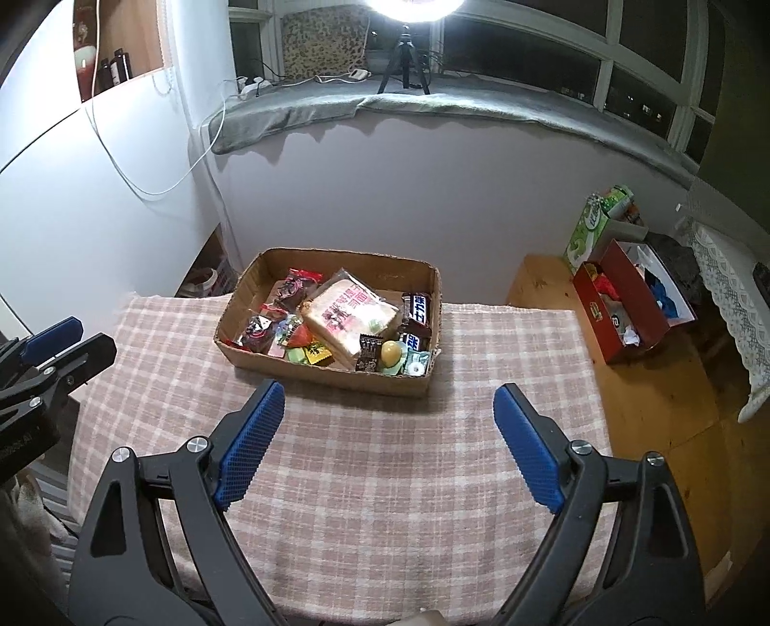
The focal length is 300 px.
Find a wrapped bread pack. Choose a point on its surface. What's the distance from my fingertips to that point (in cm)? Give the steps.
Where the fingertips would meet: at (388, 386), depth ≈ 12.9 cm
Wrapped bread pack: at (351, 316), depth ≈ 35.7 cm
Forward = object depth - fingertip depth = 35.7 - 12.9 = 22.8 cm
Right of the fingertips ≈ -4.4 cm
Down from the fingertips ≈ -2.3 cm
Total distance = √(forward² + right² + down²) = √(22.8² + (-4.4)² + (-2.3)²) = 23.3 cm
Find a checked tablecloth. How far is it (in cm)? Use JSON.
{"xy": [385, 457], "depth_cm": 29.0}
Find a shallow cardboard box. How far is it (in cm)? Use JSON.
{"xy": [336, 376], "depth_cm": 30.1}
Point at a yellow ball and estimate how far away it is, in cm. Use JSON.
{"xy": [391, 352], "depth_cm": 33.0}
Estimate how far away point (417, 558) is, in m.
0.214
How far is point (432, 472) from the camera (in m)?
0.278
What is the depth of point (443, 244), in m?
0.862
